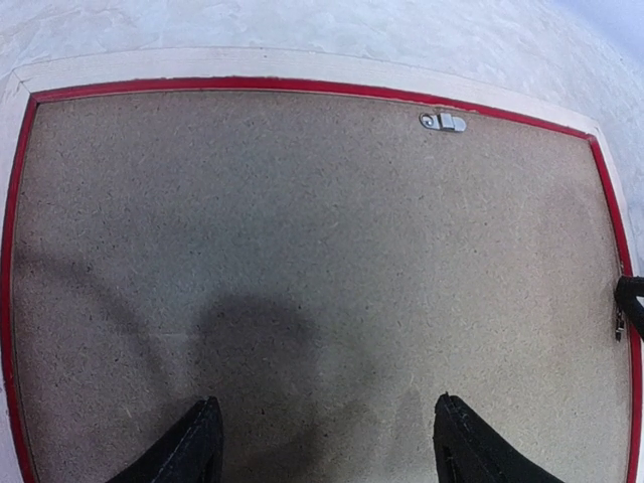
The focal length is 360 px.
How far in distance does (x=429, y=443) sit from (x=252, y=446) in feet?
0.203

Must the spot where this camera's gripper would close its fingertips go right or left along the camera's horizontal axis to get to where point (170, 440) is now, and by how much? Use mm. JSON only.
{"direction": "left", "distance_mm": 36}

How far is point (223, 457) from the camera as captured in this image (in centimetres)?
9.8

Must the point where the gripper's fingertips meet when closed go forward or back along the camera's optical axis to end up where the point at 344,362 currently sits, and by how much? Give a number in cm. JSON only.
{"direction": "forward", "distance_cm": 2.0}

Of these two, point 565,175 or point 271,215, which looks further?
point 565,175

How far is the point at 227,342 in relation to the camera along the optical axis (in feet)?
0.355

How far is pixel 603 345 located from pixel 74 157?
0.271 meters

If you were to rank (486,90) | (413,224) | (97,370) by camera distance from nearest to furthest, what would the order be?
(97,370) < (413,224) < (486,90)

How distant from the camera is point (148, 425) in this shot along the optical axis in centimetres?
9.4

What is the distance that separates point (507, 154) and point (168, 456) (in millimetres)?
185

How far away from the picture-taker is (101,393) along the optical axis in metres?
0.093

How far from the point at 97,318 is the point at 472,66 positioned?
228 millimetres

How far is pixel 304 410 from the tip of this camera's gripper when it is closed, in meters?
0.016

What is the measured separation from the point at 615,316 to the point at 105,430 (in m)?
0.257

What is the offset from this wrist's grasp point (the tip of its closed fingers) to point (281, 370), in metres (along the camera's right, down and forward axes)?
(-0.015, -0.009, 0.015)

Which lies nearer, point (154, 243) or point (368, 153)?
point (154, 243)

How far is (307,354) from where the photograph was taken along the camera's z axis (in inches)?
4.43

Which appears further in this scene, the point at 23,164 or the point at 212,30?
the point at 212,30

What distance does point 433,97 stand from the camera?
0.153 m

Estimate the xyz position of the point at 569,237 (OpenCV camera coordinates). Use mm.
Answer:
(133, -2, 160)

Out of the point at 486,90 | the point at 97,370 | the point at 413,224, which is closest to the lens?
the point at 97,370

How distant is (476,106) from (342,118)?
7.6 centimetres

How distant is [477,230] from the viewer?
142 mm

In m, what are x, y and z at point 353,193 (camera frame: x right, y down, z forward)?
(0.012, -0.018, 0.132)

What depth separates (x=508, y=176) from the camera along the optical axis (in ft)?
0.513

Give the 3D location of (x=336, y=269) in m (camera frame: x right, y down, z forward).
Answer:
(0.005, 0.009, 0.121)

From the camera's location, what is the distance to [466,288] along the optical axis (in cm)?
13.3
